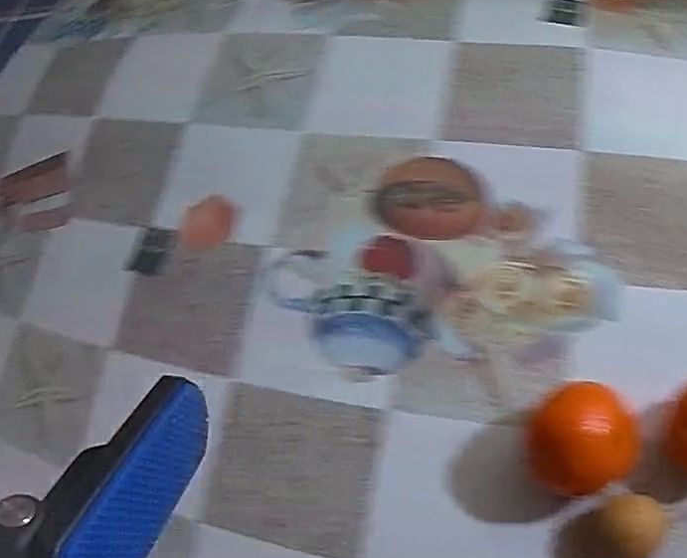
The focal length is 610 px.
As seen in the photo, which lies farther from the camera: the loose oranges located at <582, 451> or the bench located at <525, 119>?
bench
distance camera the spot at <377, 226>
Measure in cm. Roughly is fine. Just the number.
26
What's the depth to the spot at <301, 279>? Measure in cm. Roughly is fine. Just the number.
26
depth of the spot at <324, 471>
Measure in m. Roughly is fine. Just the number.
0.23
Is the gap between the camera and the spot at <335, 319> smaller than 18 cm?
No.
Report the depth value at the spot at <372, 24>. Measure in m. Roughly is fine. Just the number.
0.31
